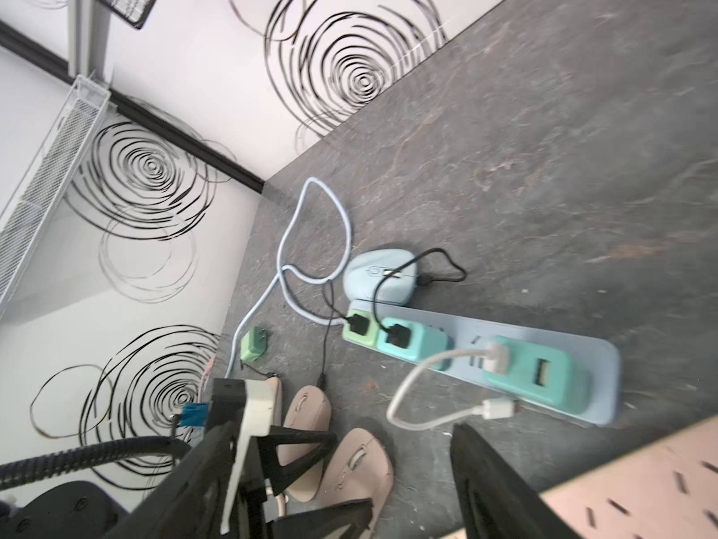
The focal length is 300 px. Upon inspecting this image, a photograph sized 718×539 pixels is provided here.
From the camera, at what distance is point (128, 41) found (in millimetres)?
526

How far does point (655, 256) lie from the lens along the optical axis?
7.84 inches

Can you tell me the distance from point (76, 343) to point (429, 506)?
26.69 inches

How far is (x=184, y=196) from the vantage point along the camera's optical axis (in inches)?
28.41

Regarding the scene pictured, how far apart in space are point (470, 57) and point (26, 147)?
773 mm

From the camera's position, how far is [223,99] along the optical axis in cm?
61.6

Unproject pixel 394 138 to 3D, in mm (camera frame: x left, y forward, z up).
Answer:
(-50, 442, 178)

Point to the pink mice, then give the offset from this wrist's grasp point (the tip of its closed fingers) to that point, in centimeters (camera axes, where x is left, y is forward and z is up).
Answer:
[341,466], offset (1.2, 18.0, -11.7)

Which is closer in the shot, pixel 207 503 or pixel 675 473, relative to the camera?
pixel 207 503

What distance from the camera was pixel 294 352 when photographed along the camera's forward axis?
1.452 feet

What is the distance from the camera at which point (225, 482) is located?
0.085 m

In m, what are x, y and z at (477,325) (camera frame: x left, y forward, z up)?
(-0.089, 0.235, -0.039)

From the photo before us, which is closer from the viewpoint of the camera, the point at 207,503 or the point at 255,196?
the point at 207,503

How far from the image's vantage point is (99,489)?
169 mm

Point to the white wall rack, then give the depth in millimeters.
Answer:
(22,218), 494 millimeters

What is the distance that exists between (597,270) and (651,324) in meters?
0.041

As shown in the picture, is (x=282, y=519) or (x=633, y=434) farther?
(x=282, y=519)

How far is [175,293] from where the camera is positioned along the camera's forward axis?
68.0cm

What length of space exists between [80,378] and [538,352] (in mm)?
755
